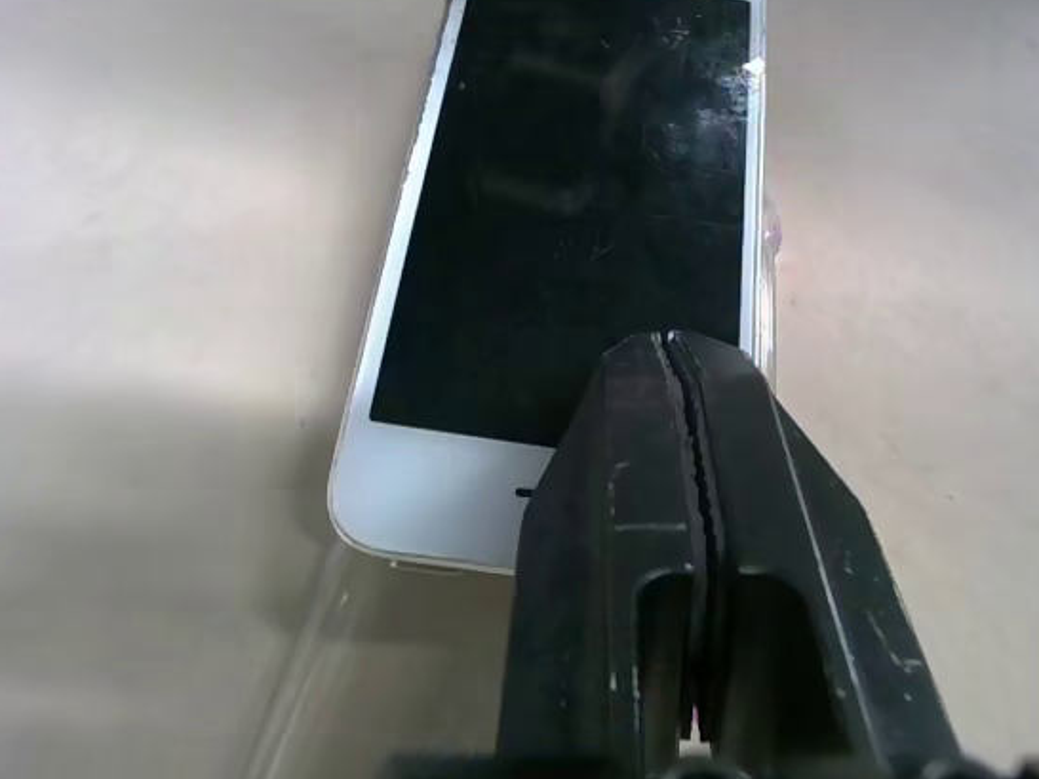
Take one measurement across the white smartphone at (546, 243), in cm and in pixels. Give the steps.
Physical size ≈ 5.2 cm
Edges: (398, 208), (757, 295)
Size in pixels = sqrt((757 - 398)^2 + (295 - 208)^2) = 369 px
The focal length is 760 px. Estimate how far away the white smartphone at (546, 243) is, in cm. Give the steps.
Depth = focal length * physical size / size in pixels = 760 * 5.2 / 369 = 10.7 cm
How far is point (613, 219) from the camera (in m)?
0.109
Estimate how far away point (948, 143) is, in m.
0.136
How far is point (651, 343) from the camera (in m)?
0.094
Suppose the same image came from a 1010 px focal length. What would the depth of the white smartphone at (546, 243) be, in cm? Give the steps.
Depth = focal length * physical size / size in pixels = 1010 * 5.2 / 369 = 14.2 cm
